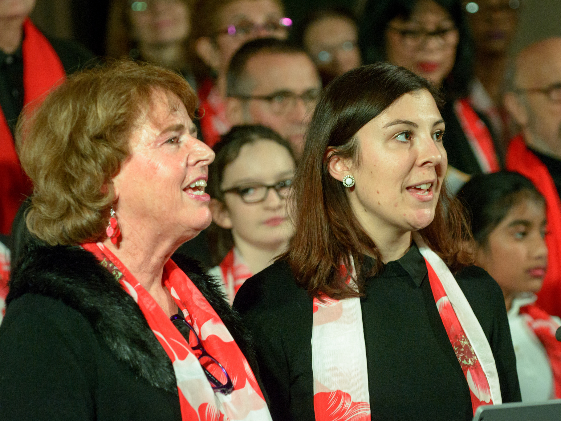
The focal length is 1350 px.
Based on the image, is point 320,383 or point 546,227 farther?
point 546,227

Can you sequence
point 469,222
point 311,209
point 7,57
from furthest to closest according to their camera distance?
1. point 7,57
2. point 469,222
3. point 311,209

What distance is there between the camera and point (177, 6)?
8040mm

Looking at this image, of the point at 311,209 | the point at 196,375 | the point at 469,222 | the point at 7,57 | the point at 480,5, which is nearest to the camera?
the point at 196,375

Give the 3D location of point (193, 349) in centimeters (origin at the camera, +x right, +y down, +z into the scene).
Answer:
(-22, 36, 346)

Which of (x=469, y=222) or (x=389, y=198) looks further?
(x=469, y=222)

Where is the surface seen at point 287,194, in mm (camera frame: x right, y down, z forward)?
(28, -66, 5605)

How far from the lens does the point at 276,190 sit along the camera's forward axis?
5.64 m

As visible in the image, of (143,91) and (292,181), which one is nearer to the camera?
(143,91)

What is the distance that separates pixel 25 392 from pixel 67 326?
22cm

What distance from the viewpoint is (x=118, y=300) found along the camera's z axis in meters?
3.09

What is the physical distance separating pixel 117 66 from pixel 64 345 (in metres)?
0.93

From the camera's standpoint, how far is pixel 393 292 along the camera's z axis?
3.78m

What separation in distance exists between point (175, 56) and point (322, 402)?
4893 millimetres

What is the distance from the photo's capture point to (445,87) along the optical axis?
7.42 metres

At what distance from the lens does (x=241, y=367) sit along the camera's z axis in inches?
136

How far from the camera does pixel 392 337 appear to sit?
366 cm

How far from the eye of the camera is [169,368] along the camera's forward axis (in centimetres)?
307

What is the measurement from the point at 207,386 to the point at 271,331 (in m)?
0.58

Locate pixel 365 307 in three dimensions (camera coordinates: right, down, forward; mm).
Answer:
(235, 268, 3732)

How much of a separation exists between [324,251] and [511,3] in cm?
521

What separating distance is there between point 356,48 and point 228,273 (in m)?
2.98

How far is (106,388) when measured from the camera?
2927 mm
